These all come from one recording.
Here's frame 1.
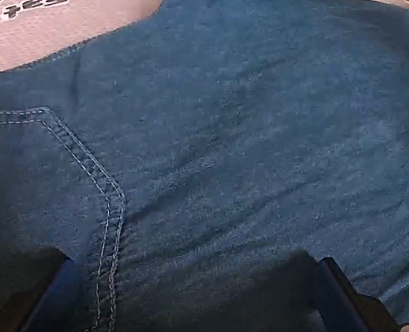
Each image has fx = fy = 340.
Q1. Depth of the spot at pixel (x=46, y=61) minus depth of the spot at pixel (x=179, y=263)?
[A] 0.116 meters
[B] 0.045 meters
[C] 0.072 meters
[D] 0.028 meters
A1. B

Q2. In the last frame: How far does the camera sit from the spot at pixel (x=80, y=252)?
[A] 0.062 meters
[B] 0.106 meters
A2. B

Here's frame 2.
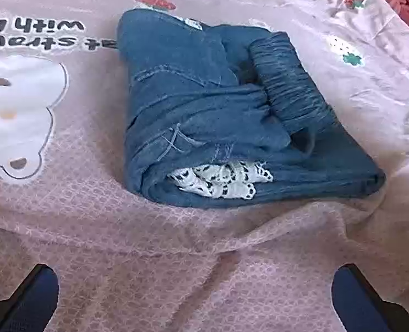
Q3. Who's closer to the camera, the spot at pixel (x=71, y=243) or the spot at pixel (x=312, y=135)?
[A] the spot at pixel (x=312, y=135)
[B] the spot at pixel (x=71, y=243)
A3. B

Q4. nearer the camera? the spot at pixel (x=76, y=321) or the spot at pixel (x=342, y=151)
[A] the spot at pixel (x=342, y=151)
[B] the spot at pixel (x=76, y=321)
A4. B

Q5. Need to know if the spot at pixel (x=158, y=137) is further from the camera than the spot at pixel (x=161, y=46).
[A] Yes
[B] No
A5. B

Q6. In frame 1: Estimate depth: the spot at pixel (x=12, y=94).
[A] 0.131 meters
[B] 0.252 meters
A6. A

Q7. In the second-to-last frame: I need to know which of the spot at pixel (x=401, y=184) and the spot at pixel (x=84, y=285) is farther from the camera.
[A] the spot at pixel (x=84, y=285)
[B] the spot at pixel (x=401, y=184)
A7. B

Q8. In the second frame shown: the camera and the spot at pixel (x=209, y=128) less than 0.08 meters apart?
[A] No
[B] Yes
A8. A

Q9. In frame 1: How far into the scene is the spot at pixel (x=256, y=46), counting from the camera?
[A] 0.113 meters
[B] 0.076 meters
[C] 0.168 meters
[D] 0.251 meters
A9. C

